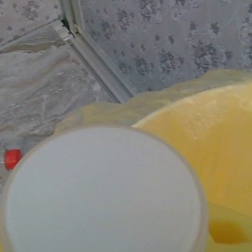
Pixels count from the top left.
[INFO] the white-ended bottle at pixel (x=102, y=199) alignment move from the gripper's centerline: 0.00 m to the left; 0.03 m up
